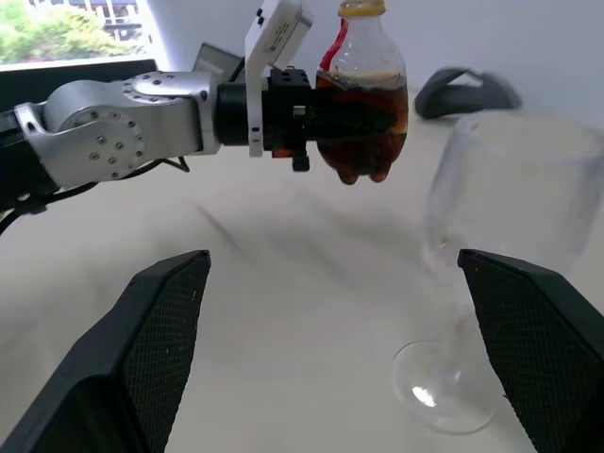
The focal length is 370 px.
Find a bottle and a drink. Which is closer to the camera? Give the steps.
Bottle: at (361, 68), depth ≈ 25.3 cm
Drink: at (355, 158), depth ≈ 29.5 cm
Depths: 25.3 < 29.5
Closer to the camera: bottle
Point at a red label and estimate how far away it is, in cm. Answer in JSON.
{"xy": [326, 63], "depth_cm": 26.3}
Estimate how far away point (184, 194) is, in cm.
43.9
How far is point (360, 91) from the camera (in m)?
0.261
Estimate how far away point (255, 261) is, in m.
0.343
